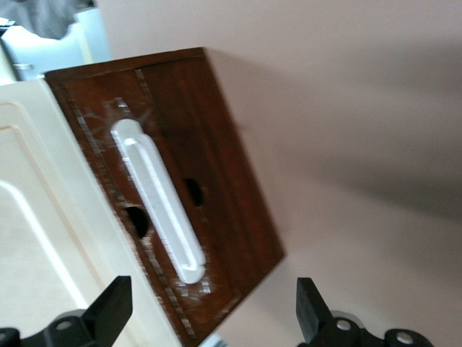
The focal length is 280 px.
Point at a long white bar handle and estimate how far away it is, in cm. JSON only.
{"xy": [157, 204], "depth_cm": 31.3}
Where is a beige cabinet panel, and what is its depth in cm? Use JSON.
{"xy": [36, 217], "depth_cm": 25.6}
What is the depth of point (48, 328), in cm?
9.8
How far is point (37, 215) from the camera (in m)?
0.256
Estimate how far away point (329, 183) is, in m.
0.355
